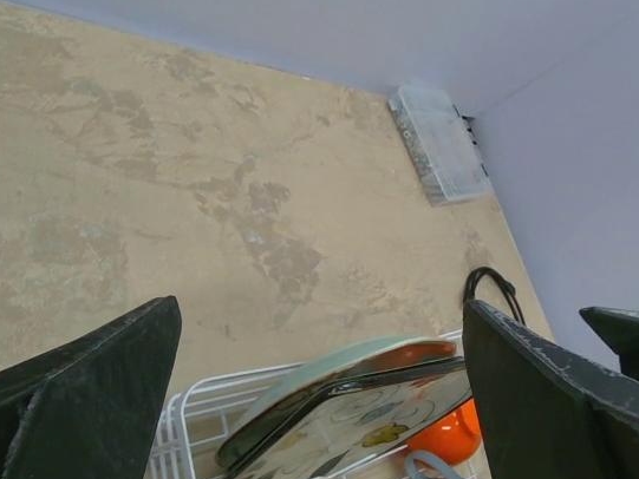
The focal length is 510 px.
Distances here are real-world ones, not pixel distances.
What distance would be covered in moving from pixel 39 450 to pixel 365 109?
74.4cm

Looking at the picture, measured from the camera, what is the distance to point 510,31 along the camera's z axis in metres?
0.771

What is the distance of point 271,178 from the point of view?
1.955ft

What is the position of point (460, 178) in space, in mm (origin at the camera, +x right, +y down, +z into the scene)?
(230, -99, 817)

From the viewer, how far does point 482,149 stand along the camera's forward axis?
3.418ft

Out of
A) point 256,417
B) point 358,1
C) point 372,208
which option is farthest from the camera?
point 372,208

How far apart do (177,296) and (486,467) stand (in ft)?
1.455

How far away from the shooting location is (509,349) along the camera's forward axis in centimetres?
10.5

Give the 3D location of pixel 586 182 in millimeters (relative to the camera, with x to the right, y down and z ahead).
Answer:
(483, -103, 891)

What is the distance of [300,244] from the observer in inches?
23.10

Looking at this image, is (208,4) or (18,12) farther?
(208,4)

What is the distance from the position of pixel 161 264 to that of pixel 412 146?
47.6 centimetres

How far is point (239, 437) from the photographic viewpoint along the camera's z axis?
32.9 cm

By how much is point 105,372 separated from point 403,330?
0.562 meters

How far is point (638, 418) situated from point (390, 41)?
72.3 cm

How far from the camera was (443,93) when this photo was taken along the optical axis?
0.881 meters

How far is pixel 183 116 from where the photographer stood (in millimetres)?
550

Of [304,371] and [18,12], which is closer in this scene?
[304,371]

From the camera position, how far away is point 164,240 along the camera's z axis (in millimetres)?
481

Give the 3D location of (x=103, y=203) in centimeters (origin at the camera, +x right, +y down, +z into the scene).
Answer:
(-19.0, -3.2, 45.6)

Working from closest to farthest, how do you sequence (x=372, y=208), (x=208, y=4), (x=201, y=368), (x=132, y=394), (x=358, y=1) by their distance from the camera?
(x=132, y=394) < (x=201, y=368) < (x=208, y=4) < (x=358, y=1) < (x=372, y=208)

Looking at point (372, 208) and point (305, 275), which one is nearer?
point (305, 275)

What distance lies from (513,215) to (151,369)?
96.9cm
